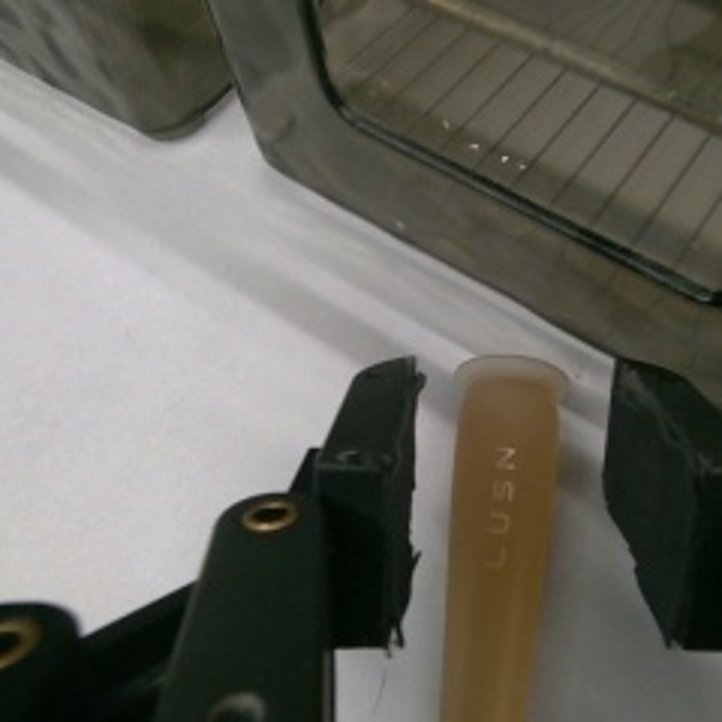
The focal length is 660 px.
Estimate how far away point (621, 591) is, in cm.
11.3
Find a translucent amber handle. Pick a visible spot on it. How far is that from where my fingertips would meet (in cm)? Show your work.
Where the fingertips would meet: at (499, 411), depth: about 11.2 cm
Translucent amber handle: at (500, 543), depth: about 10.3 cm
Ahead = object depth - fingertip depth = 10.3 - 11.2 = -0.9 cm
Right of the fingertips: about 0.0 cm
Down from the fingertips: about 2.0 cm
Total distance = sqrt(ahead^2 + right^2 + down^2) = sqrt((-0.9)^2 + 0.0^2 + 2.0^2) = 2.2 cm
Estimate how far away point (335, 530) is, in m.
0.072
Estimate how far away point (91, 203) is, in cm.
16.0
